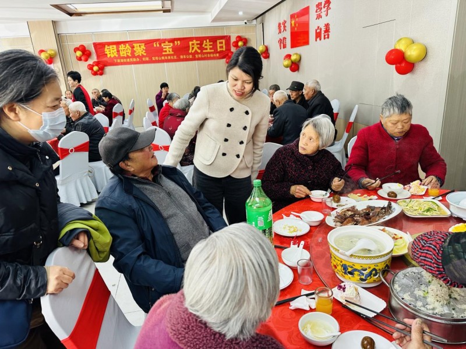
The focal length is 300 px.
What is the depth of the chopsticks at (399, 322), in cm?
84.0
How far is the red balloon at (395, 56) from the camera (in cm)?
334.0
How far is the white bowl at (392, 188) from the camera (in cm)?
188.1
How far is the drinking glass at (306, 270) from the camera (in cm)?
110.4
